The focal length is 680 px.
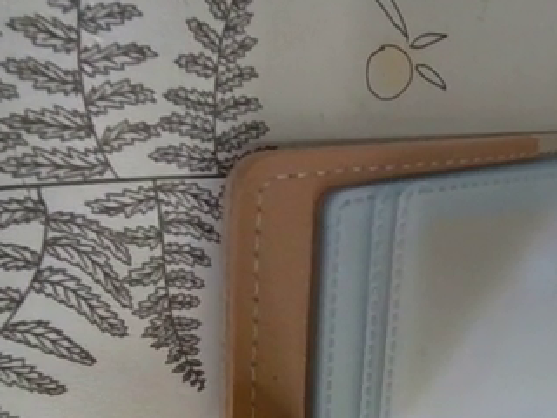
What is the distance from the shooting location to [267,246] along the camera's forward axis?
0.274 feet

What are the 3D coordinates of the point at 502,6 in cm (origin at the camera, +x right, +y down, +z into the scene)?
(3.5, -3.2, 10.7)

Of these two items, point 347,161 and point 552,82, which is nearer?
point 347,161

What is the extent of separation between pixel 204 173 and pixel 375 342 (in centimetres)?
3.4

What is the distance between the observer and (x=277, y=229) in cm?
8.4

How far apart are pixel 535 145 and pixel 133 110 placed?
0.067 metres

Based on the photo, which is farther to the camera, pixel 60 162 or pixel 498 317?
pixel 498 317

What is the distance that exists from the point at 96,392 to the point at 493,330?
6.1cm

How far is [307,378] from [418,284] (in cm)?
2.1

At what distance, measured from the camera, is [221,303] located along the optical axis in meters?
0.090

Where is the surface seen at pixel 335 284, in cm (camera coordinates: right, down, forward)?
(0.7, 1.0, 8.9)

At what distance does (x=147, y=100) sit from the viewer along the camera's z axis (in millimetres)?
79

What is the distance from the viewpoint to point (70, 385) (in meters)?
0.081

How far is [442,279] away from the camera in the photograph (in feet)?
0.323

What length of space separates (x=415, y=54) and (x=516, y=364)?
0.177ft

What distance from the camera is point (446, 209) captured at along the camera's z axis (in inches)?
3.79

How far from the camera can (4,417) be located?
0.078 meters

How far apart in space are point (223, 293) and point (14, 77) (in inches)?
1.45

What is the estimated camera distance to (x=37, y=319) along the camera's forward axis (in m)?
0.077

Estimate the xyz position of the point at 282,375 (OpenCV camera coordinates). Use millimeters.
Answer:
(1, 22, 89)
